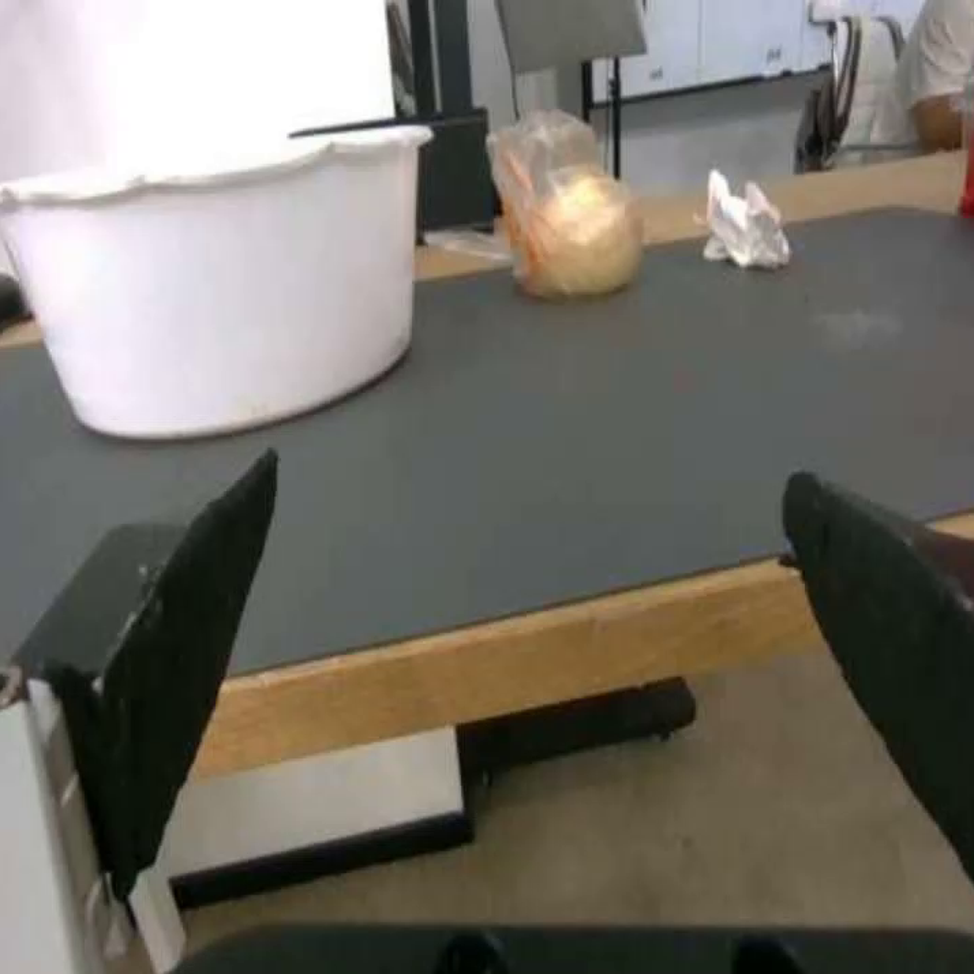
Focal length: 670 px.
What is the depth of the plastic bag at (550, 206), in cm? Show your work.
Real span ≈ 8.1 cm
Edges: (505, 217), (626, 190)
Span in the image = √((626 − 505)² + (217 − 190)²) = 124 px
Distance from the camera = focal length × real span ÷ span in the image = 670 × 8.1 ÷ 124 = 43.8 cm
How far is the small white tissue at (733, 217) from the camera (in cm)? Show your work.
Real span ≈ 5.2 cm
Edges: (705, 216), (780, 221)
Span in the image = √((780 − 705)² + (221 − 216)²) = 75 px
Distance from the camera = focal length × real span ÷ span in the image = 670 × 5.2 ÷ 75 = 46.5 cm
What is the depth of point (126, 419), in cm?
30.9
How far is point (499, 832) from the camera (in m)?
1.144
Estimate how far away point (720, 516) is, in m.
0.221
